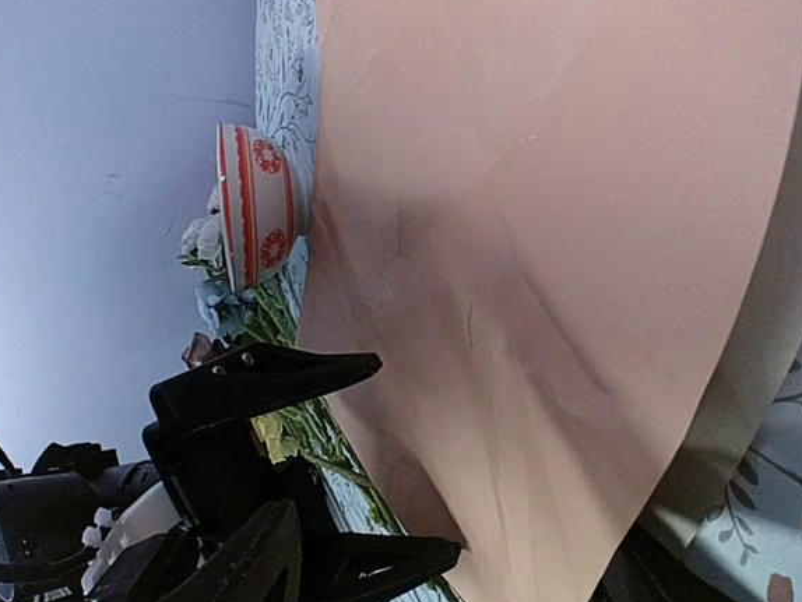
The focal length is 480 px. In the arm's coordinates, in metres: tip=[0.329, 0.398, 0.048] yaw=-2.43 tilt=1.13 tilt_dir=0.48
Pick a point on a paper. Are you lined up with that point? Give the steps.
Paper: at (556, 126)
Where the gripper would land if lowered vertically: (568, 473)
Gap right in the image ≈ -0.010 m
Gap up in the image ≈ 0.082 m
Image right, in the arm's axes = (cos(yaw), sin(yaw)) = (cos(-2.43), sin(-2.43)) = (-0.757, -0.653)
Image up, in the arm's axes = (-sin(yaw), cos(yaw)) = (0.653, -0.757)
Move = gap right × image right + gap up × image up = -0.010 × (-0.757, -0.653) + 0.082 × (0.653, -0.757) = (0.061, -0.056) m
Goal = tip + move = (0.329, 0.398) + (0.061, -0.056) = (0.390, 0.342) m
Distance to move = √(0.061² + (-0.056)²) = 0.083 m
Lined up (within 0.02 m)? 0.083 ≥ 0.02, so no
